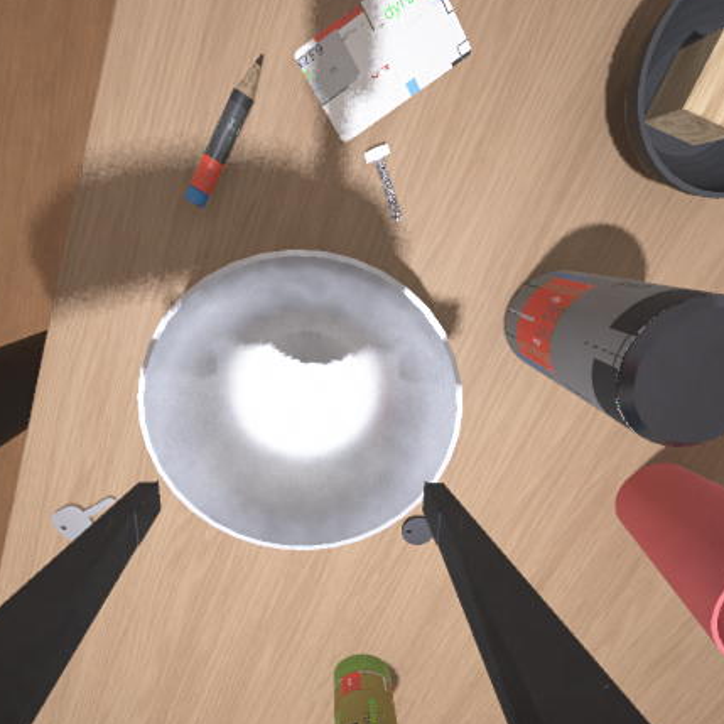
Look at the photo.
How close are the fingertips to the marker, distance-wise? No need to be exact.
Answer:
Roughly 20 centimetres
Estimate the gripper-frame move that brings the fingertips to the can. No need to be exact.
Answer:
Right: 14 centimetres, then up: 6 centimetres, then forward: 1 centimetre
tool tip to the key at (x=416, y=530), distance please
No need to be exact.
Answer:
Roughly 19 centimetres
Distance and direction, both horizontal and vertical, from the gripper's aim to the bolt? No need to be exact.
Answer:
Right: 5 centimetres, then up: 14 centimetres
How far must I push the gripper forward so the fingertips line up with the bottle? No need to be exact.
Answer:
Roughly 9 centimetres
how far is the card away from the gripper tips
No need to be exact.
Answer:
Roughly 24 centimetres
